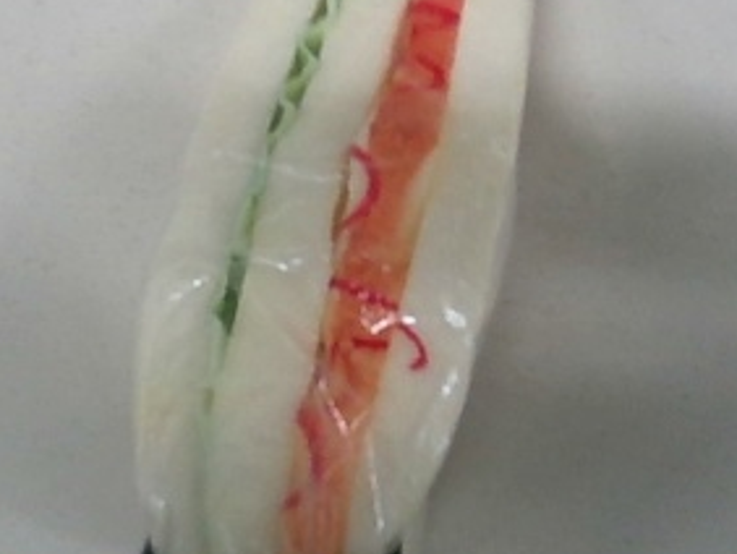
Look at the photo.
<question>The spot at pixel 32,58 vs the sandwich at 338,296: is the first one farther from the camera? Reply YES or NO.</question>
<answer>YES</answer>
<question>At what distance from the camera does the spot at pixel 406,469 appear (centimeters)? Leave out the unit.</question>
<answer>13.8</answer>
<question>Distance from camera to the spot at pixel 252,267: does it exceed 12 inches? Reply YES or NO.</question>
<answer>NO</answer>
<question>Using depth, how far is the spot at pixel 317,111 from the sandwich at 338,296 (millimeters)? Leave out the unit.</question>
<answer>35</answer>
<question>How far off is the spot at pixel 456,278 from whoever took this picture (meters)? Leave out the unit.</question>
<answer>0.151</answer>
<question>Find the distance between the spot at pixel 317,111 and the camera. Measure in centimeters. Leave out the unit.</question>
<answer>16.5</answer>
